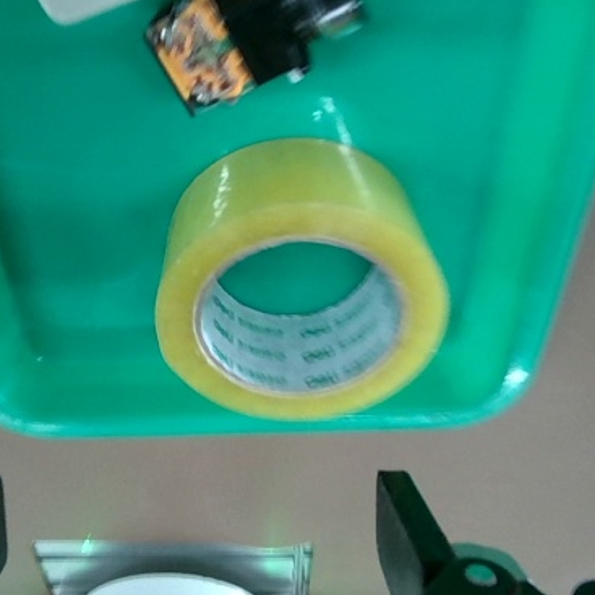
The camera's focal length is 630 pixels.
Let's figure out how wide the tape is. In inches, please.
4.1 inches
